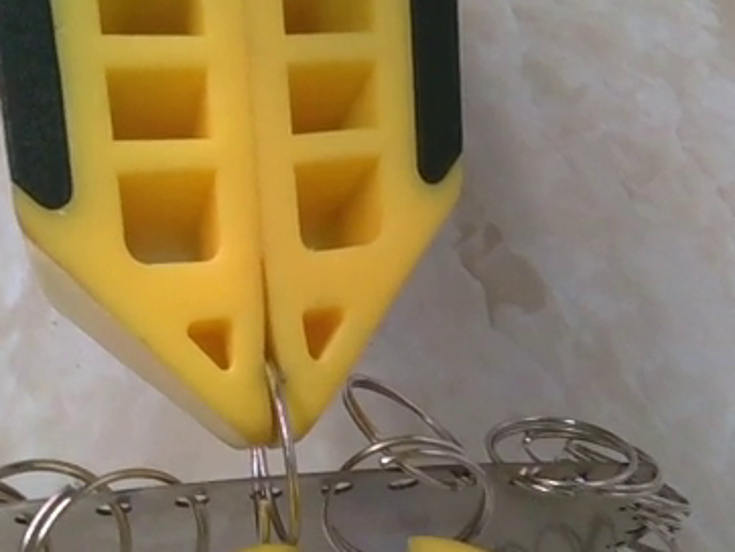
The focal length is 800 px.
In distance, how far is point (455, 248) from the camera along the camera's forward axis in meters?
0.295

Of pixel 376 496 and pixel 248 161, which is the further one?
pixel 376 496

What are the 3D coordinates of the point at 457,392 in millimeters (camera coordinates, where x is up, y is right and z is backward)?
(-38, 29, -262)

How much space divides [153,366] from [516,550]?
0.226 ft

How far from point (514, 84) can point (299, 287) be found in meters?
0.286

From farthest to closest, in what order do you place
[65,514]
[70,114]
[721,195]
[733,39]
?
[733,39], [721,195], [65,514], [70,114]

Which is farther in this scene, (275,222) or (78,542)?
(78,542)

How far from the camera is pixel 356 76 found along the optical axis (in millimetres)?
94

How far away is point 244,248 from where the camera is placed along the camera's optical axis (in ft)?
0.292

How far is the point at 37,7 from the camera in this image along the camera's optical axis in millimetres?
79

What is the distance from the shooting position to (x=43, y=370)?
236 mm

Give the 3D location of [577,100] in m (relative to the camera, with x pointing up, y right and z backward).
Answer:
(0.078, 0.093, -0.357)

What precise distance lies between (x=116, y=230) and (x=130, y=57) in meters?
0.018

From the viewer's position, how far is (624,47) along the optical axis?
385mm

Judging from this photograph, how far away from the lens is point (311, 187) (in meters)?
0.097

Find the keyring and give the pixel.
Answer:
(185, 496)

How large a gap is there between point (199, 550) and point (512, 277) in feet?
0.648

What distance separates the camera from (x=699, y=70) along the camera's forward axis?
15.24 inches
